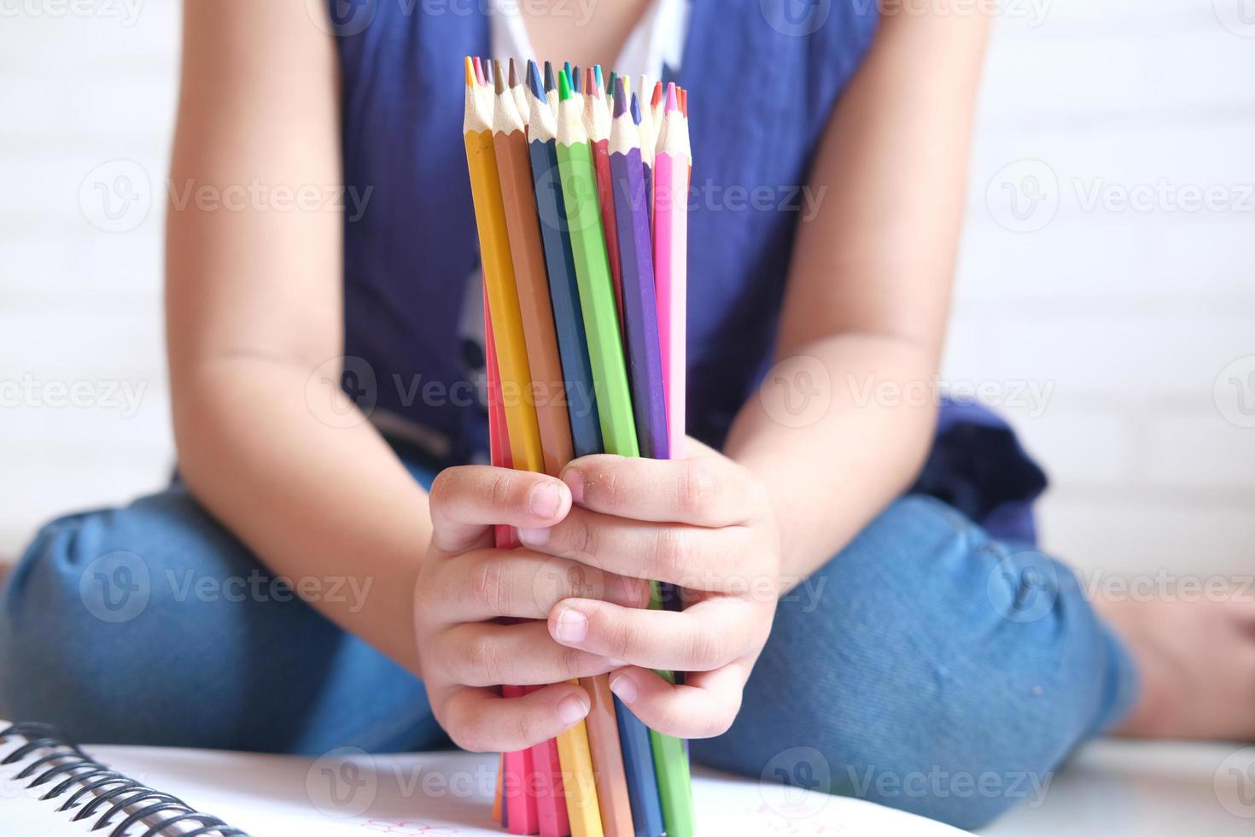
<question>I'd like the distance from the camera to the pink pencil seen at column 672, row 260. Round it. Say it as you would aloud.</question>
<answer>thirty-nine centimetres</answer>
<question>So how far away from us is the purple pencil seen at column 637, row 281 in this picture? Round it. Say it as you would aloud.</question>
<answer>thirty-eight centimetres</answer>
